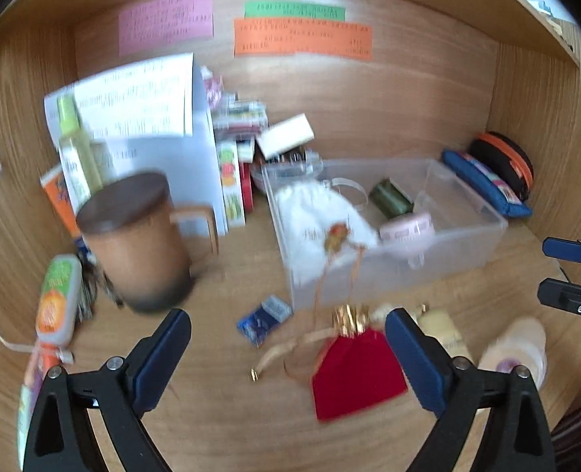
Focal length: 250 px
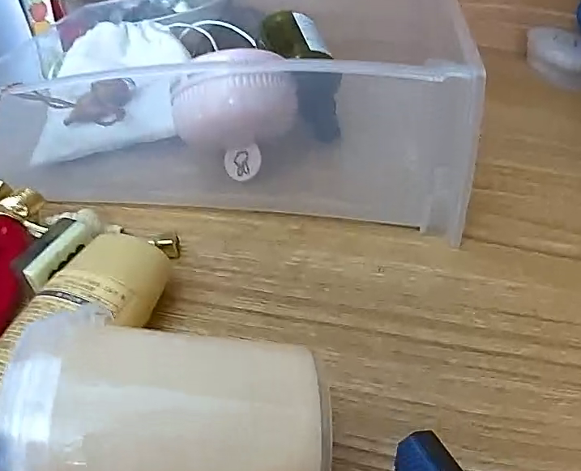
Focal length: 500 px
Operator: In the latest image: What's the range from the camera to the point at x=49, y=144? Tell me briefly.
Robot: Around 224mm.
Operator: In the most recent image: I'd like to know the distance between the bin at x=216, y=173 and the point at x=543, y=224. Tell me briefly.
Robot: Straight line: 152mm.
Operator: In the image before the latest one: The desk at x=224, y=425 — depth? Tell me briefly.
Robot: About 140mm.
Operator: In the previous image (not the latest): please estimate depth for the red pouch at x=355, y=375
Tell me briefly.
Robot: Depth: 160mm.
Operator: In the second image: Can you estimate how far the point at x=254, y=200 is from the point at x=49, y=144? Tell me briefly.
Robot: Just about 105mm.
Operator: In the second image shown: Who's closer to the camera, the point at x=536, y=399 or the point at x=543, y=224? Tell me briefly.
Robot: The point at x=536, y=399 is closer.
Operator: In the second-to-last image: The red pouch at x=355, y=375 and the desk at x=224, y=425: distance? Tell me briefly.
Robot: Around 107mm.
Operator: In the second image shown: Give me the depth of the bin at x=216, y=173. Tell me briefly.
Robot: That's 217mm.
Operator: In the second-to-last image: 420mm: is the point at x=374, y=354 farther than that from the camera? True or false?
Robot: False
